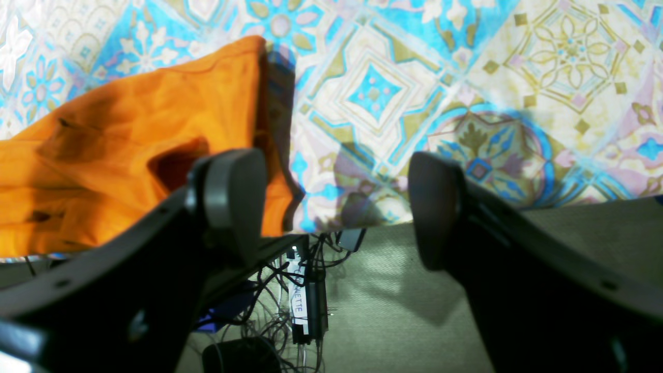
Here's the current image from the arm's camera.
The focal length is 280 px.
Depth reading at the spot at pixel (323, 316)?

Around 97.5 cm.

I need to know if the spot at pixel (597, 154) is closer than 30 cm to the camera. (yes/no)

Yes.

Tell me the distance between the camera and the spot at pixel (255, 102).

Around 17.4 cm.

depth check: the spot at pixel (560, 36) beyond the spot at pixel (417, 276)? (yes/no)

No.

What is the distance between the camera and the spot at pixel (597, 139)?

Around 17.8 cm.

